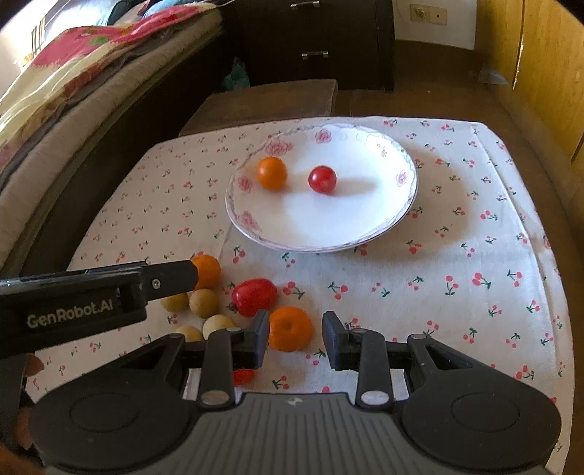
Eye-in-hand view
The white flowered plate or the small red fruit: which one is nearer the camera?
The small red fruit.
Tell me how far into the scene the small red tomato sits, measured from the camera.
259 mm.
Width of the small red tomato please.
28 mm.
